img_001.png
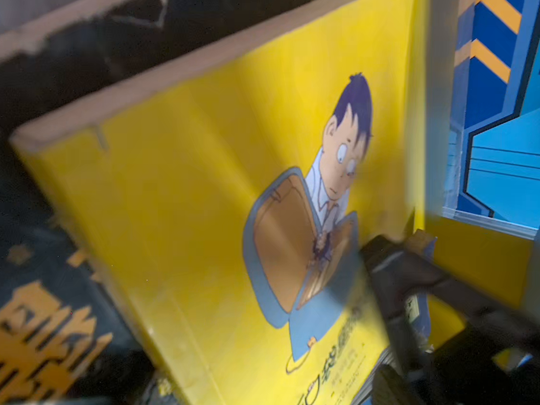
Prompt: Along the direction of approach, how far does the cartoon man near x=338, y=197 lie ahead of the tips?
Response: 5.0 cm

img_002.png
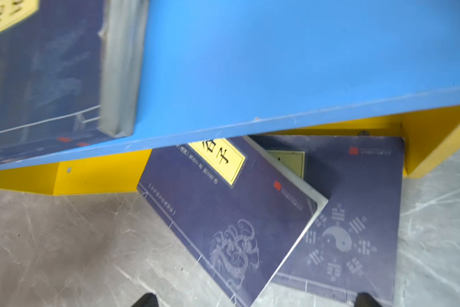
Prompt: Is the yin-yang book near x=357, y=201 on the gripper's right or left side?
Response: Right

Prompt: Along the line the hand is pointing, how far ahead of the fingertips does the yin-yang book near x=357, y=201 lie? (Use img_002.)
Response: 9.6 cm

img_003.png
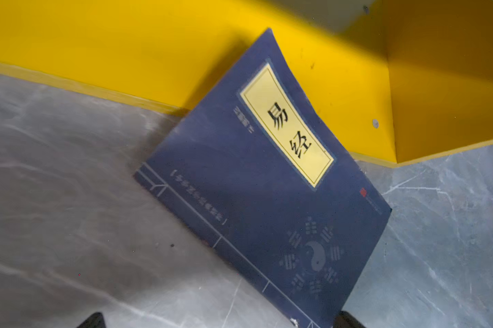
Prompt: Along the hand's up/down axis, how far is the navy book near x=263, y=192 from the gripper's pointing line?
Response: Up by 1.4 cm

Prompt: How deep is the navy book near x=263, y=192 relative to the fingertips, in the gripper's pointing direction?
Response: 8.8 cm

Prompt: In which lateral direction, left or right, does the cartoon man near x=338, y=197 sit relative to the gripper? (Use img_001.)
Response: Right

